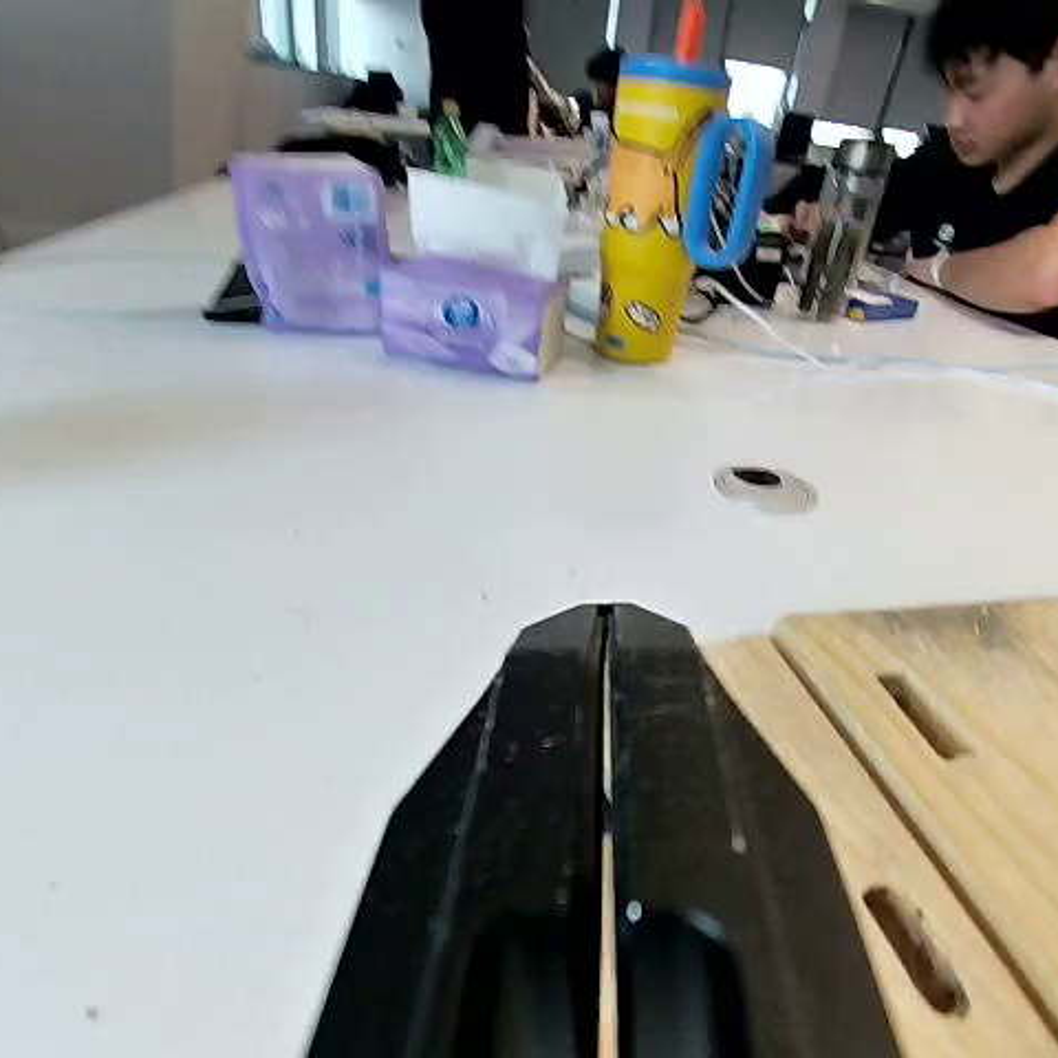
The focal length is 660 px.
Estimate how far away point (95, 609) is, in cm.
21.8
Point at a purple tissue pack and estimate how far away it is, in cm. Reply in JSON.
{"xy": [311, 214], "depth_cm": 45.9}
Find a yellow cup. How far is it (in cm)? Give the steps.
Pixel: (675, 126)
Opposite edges: (610, 206), (755, 220)
Size in pixels = sqrt((755 - 610)^2 + (220 - 206)^2) = 146 px
Actual size ≈ 10.8 cm
Distance from the camera = focal length * actual size / size in pixels = 660 * 10.8 / 146 = 48.8 cm
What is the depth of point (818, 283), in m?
0.75
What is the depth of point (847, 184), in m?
0.70
